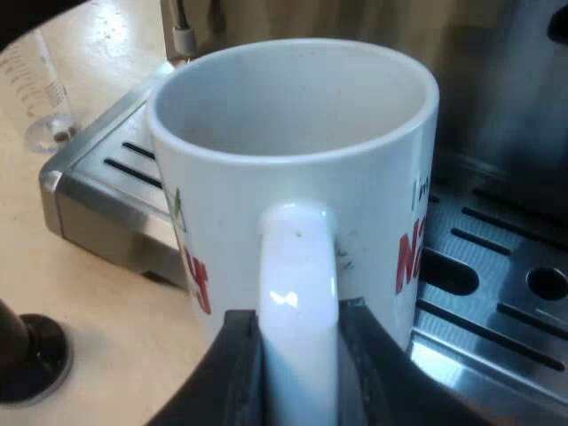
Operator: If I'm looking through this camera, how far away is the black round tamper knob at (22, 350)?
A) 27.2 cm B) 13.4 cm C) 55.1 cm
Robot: A
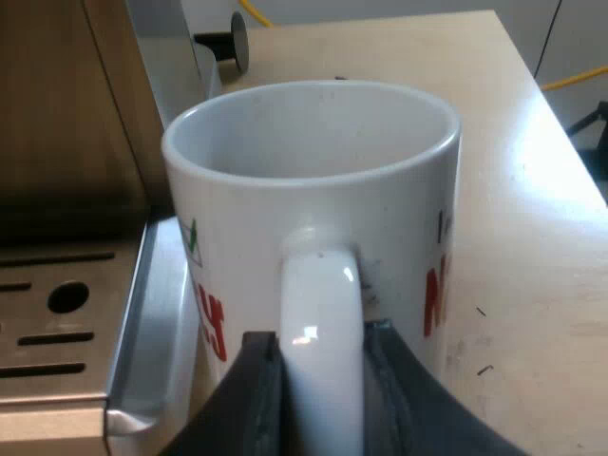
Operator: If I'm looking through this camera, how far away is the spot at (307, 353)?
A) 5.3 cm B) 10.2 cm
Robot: B
